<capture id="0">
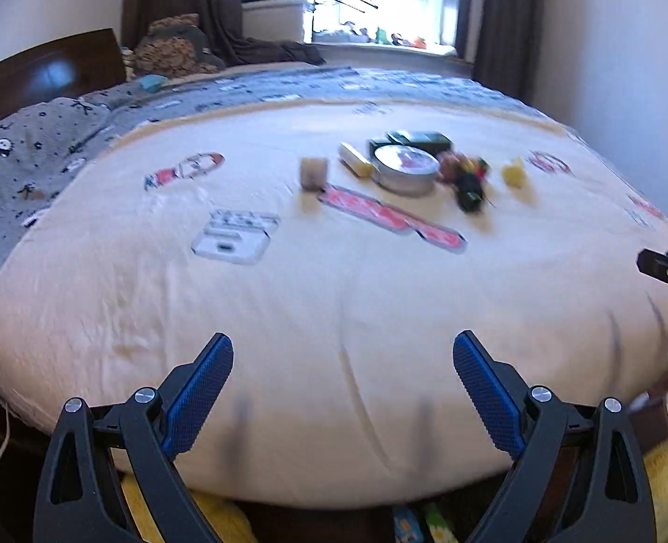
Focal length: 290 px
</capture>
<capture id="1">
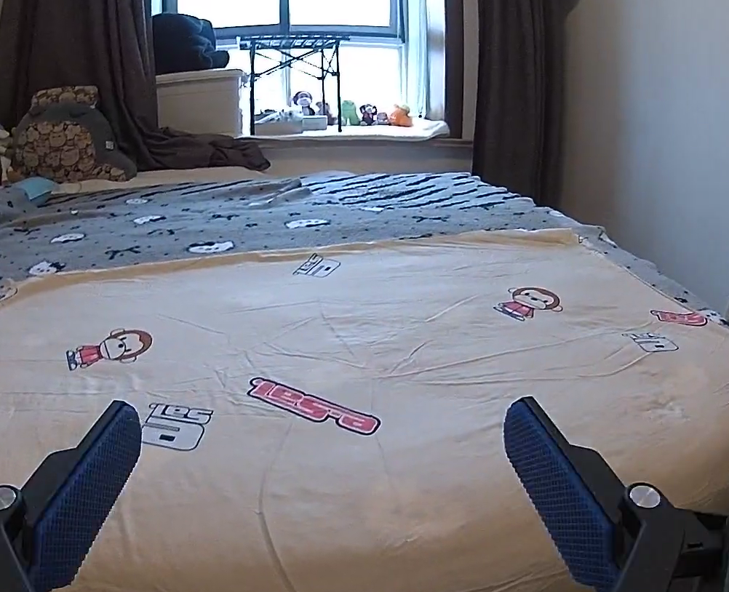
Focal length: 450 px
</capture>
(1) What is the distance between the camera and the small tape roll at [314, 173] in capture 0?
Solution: Roughly 26.8 cm.
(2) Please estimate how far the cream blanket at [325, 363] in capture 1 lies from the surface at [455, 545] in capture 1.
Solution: Roughly 26.1 cm.
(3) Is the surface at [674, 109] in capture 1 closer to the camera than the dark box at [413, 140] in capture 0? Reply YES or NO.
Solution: NO.
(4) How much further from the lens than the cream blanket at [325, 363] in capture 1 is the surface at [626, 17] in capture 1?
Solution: Roughly 85.5 cm.
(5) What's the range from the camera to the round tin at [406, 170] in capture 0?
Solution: Roughly 26.4 cm.
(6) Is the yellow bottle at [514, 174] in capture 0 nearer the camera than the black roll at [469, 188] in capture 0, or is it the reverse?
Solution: The black roll.
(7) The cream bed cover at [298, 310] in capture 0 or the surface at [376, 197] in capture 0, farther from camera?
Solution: The surface at [376, 197] in capture 0.
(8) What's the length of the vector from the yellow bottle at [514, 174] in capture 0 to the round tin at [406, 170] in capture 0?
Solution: Roughly 16.0 cm.
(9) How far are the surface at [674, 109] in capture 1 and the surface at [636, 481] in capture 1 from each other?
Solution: Roughly 156.2 cm.
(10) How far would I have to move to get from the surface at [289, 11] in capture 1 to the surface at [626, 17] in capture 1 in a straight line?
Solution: Roughly 182.8 cm.
